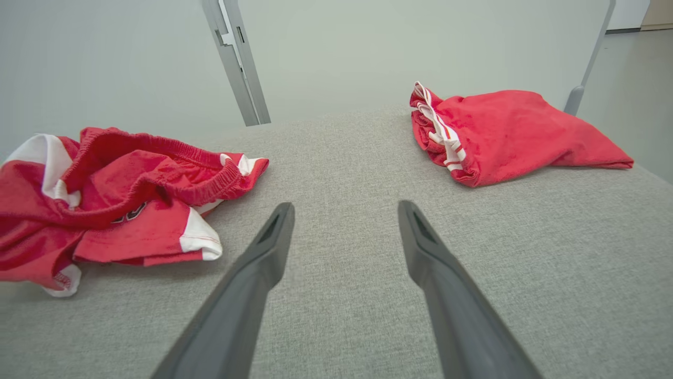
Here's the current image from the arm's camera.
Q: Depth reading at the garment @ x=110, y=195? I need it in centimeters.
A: Around 22.3 centimeters.
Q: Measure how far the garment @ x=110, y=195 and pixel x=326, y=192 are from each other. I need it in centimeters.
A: Around 19.4 centimeters.
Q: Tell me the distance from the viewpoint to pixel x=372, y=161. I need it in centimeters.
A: Around 30.5 centimeters.
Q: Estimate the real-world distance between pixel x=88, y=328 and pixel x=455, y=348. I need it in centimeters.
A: Around 25.5 centimeters.
